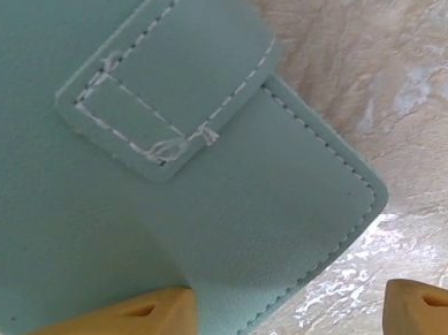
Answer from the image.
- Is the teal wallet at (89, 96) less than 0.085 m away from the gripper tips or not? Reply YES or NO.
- YES
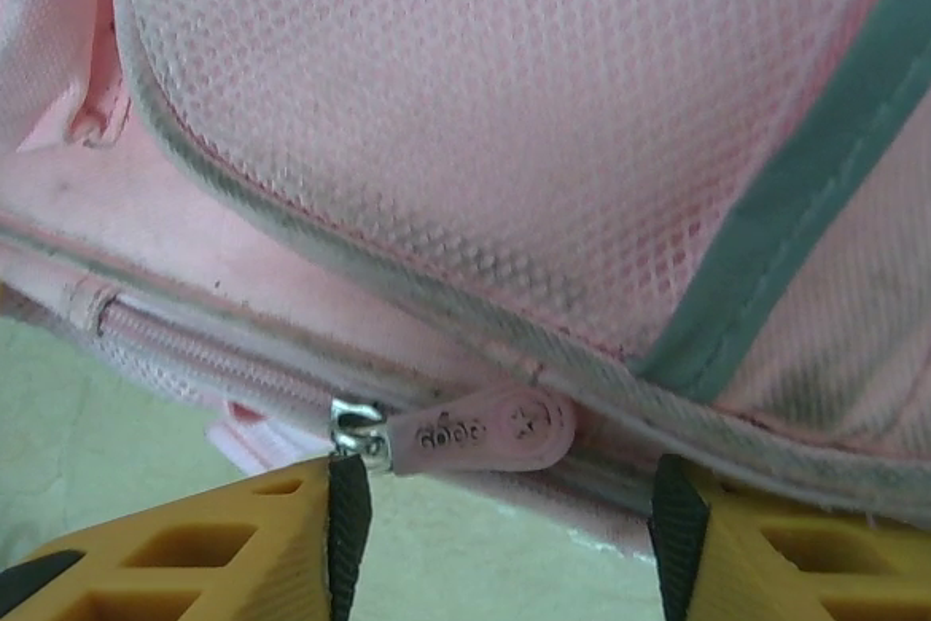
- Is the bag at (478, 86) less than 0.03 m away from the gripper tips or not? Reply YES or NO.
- NO
